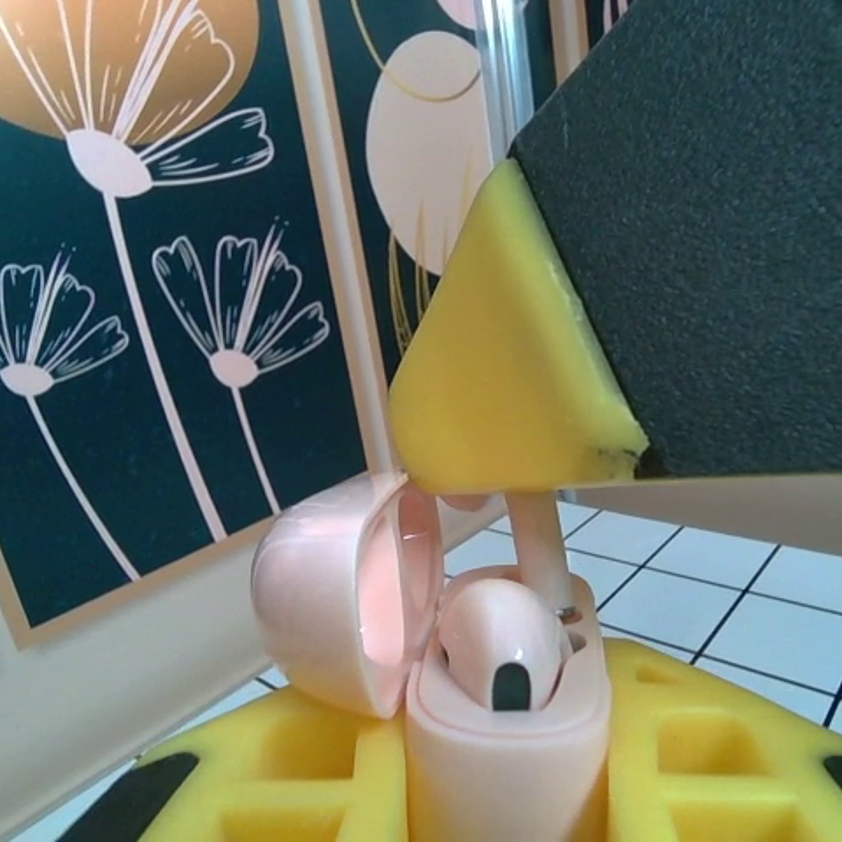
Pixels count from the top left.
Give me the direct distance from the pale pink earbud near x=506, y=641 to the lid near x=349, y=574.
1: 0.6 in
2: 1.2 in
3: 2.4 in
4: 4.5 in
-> 1
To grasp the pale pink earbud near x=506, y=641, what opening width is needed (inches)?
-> 0.5 in
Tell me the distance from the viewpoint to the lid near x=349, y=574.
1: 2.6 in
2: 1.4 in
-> 1
